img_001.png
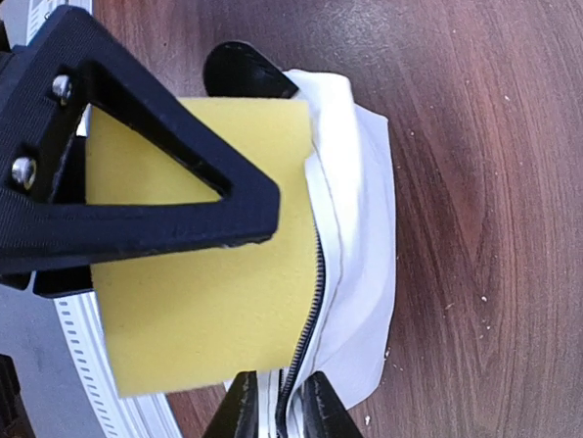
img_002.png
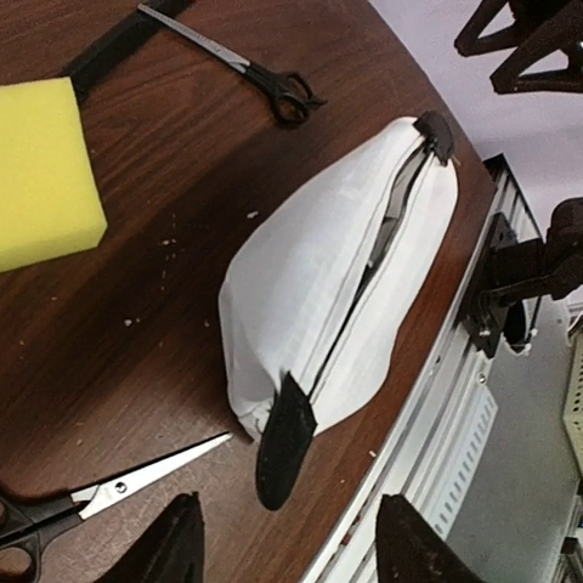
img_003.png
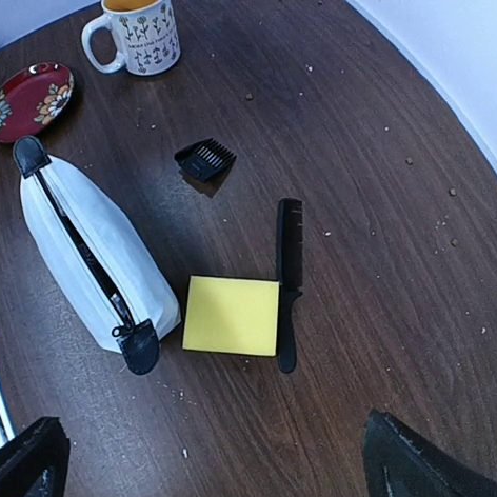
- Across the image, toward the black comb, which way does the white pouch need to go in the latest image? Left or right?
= right
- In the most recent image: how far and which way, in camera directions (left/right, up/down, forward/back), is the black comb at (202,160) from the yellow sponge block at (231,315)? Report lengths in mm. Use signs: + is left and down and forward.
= (28, -163, 79)
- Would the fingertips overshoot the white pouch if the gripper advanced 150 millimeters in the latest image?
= Nope
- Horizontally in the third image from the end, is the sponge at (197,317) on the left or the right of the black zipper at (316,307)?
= left
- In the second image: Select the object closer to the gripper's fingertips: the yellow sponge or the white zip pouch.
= white zip pouch
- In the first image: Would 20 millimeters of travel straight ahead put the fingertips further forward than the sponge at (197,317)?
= Yep
